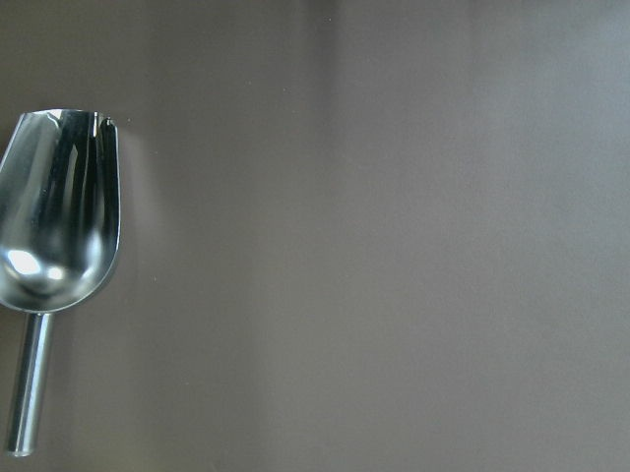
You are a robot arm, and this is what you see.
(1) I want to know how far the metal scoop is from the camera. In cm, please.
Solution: 32.0
